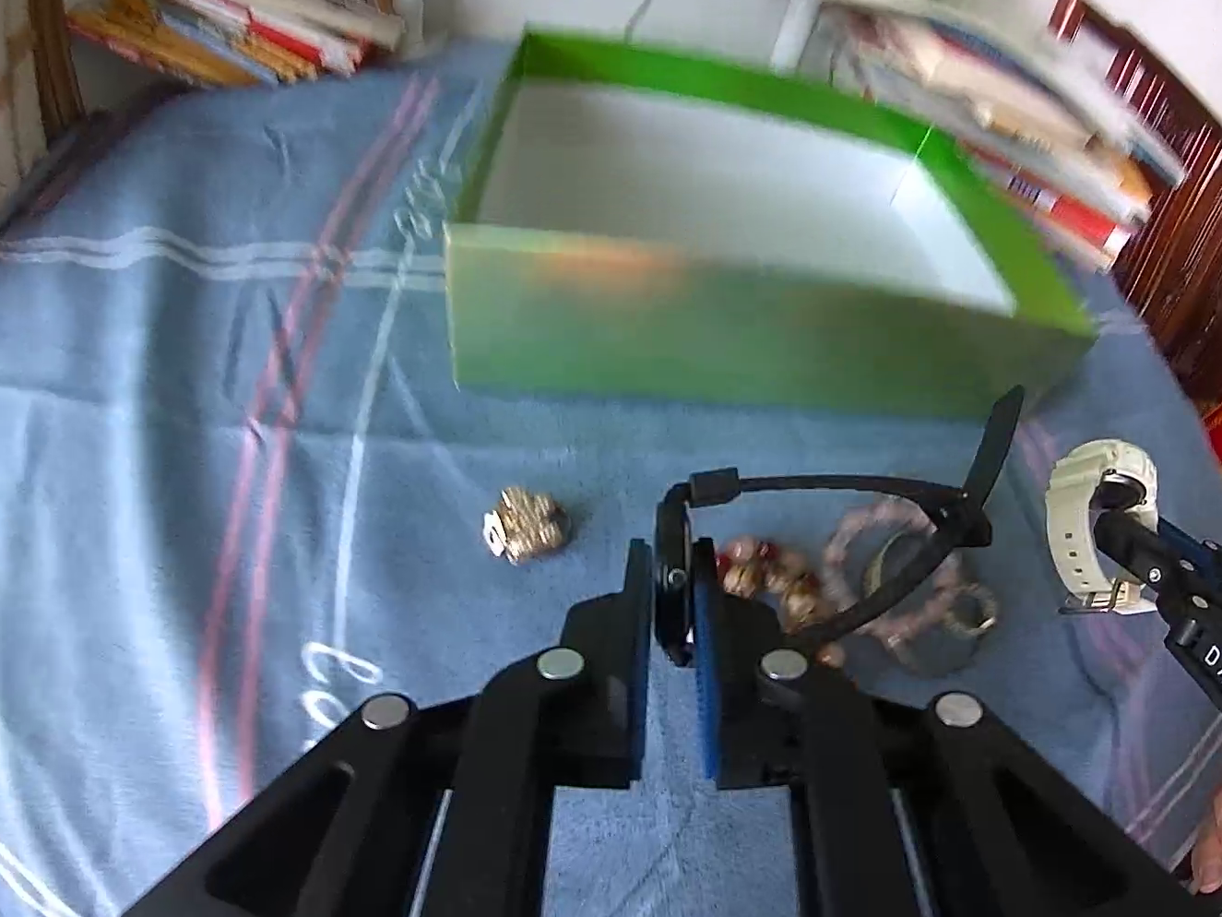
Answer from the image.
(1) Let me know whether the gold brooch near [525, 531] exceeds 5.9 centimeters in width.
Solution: no
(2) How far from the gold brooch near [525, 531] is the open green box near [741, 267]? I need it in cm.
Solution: 10.2 centimeters
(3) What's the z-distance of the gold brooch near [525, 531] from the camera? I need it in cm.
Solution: 16.4 centimeters
